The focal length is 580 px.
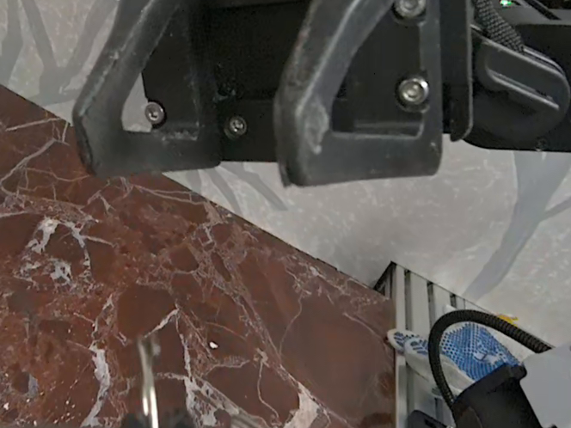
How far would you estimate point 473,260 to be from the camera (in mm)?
791

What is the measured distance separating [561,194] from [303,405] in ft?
1.234

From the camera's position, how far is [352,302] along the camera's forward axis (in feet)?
2.330

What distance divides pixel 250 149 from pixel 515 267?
660mm

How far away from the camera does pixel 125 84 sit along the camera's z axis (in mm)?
129

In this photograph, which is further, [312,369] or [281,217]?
[281,217]

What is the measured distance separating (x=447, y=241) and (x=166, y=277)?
36.4cm

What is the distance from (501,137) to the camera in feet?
0.854

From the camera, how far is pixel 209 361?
552 millimetres

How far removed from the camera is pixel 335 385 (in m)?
0.608

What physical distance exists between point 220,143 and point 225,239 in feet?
1.647

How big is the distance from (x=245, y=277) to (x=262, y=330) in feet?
0.214

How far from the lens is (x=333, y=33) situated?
0.120 meters

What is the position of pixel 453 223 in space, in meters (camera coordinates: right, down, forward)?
(0.191, 0.003, 0.769)

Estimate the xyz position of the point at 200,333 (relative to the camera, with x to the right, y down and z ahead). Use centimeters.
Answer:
(-8.5, 10.3, 57.2)

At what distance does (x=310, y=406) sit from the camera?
57.4cm

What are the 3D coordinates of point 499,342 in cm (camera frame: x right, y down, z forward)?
(22.5, 12.5, 74.3)

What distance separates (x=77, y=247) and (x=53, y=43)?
0.313 metres

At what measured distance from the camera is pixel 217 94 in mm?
189
